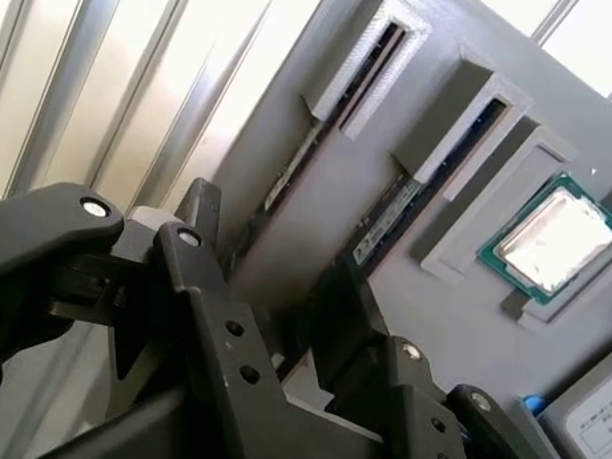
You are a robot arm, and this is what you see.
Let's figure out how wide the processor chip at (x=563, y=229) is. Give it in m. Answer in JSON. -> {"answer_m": 0.036}
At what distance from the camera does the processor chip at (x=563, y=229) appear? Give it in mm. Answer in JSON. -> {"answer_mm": 174}
